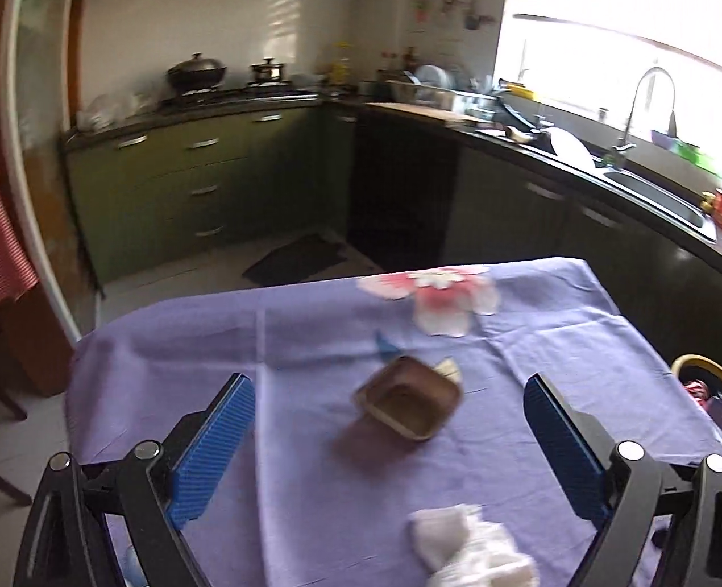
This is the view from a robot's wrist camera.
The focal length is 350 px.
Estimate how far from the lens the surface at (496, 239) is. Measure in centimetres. around 101.6 cm
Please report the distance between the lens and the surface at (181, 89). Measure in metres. around 1.325 m
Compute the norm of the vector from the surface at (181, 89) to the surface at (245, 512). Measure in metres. around 1.789 m
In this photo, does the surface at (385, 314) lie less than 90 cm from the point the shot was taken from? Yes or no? yes
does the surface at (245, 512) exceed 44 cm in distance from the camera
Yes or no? no
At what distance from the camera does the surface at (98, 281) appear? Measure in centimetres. around 133.7 cm
